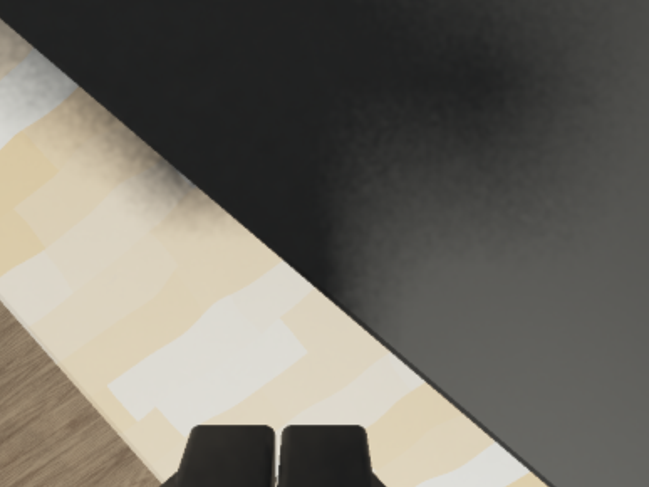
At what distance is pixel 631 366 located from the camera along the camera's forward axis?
85 millimetres

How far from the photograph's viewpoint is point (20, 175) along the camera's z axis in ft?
0.40

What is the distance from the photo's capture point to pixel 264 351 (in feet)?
0.42

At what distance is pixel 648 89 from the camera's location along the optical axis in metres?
0.08

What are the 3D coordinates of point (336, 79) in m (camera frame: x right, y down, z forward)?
(0.001, -0.017, 0.077)

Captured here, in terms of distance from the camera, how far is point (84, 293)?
12.6 cm

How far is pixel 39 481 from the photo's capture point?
43.64 inches

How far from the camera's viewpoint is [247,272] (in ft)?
0.41

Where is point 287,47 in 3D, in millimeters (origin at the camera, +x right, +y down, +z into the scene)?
(-4, -20, 76)

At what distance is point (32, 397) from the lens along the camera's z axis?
1.07 metres

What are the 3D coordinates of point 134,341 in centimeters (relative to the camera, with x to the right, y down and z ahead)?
(-3.3, 1.7, 12.8)

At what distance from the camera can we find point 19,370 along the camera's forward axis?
106.5 cm
